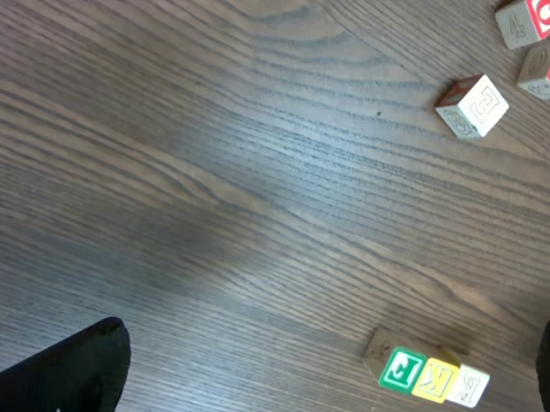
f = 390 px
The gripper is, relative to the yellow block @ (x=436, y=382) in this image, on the left.
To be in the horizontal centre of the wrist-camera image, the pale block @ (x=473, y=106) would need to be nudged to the left.
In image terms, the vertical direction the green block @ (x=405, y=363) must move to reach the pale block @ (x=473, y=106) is up.
